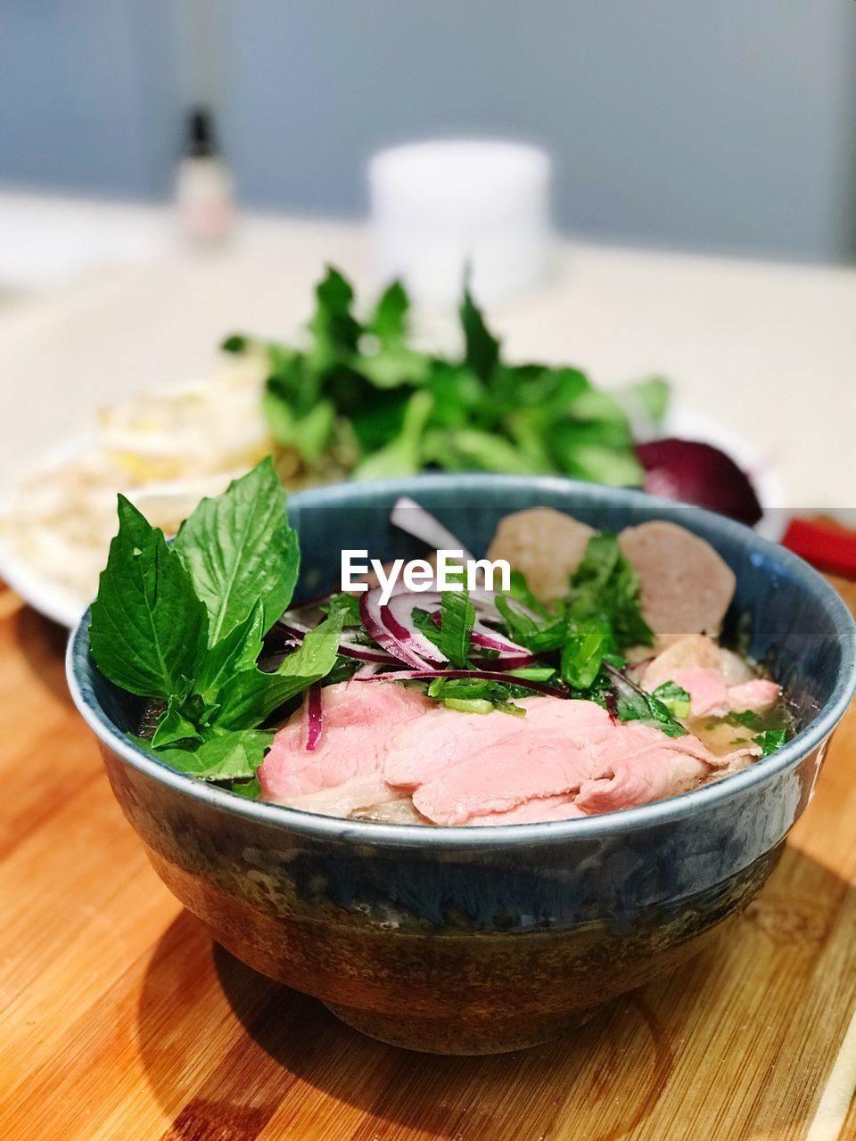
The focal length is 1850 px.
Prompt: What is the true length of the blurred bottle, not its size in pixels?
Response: 8.8cm.

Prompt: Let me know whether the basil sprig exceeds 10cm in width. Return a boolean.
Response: False

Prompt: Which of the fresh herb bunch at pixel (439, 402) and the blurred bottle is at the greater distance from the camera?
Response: The blurred bottle.

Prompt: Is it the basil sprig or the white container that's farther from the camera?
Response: The white container.

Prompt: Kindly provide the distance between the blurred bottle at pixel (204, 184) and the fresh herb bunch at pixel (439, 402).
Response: 56.5cm.

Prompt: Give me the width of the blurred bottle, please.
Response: 3.7cm.

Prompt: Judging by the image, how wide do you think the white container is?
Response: 9.8cm.

